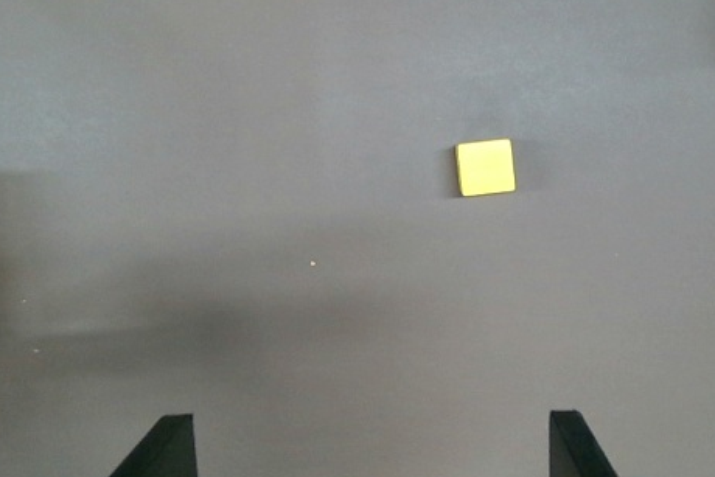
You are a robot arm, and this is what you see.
Tell me if the yellow block is further right than the fingers. Reply YES or NO.
YES
If I'm looking through this camera, how far away is the yellow block? Answer in a sentence.
It's about 57.3 cm away.
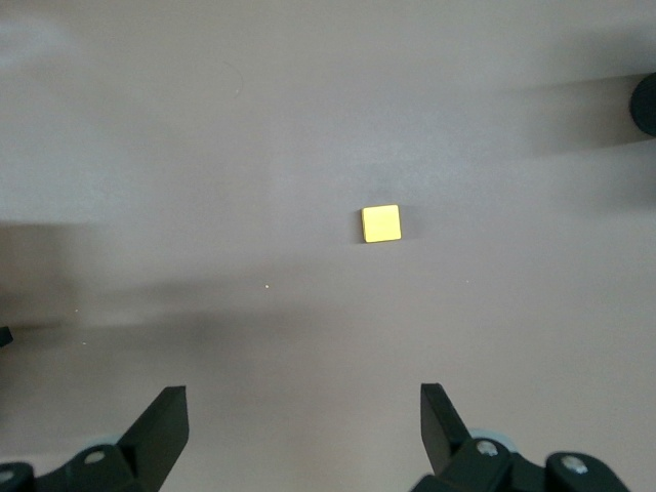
Tell me if the yellow block is further right than the fingers. Reply YES or NO.
YES
If I'm looking through this camera, how far away is the yellow block? Answer in a sentence.
It's about 57.3 cm away.
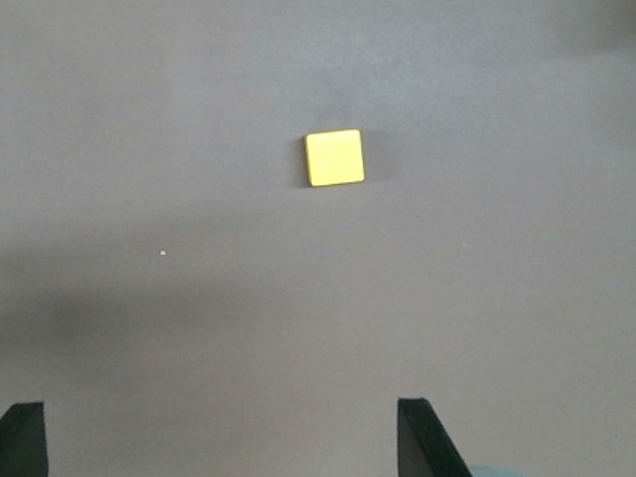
Tell me if the yellow block is further right than the fingers. Reply YES or NO.
YES
If I'm looking through this camera, how far away is the yellow block? Answer in a sentence.
It's about 57.3 cm away.
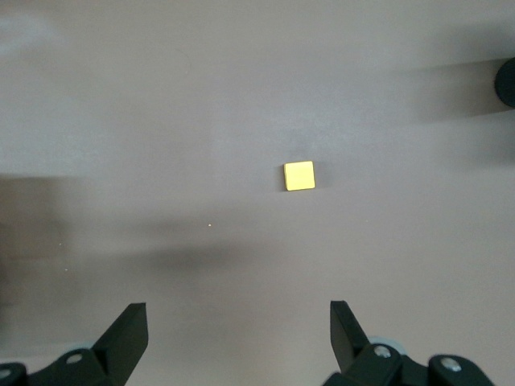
Tell me if the yellow block is further right than the fingers. Reply YES or NO.
YES
If I'm looking through this camera, how far away is the yellow block? Answer in a sentence.
It's about 57.3 cm away.
